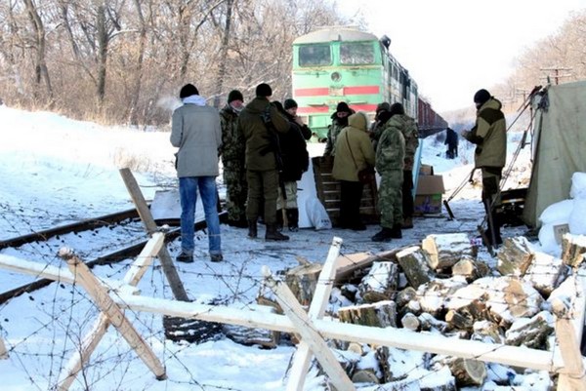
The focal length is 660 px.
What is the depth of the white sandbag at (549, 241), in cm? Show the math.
Endpoints: (544, 224), (555, 254)
Real size ≈ 35.5 cm
Size in pixels = √((555 − 544)² + (254 − 224)²) = 32 px
Distance from the camera = focal length × real size / size in pixels = 660 × 35.5 / 32 = 732.2 cm
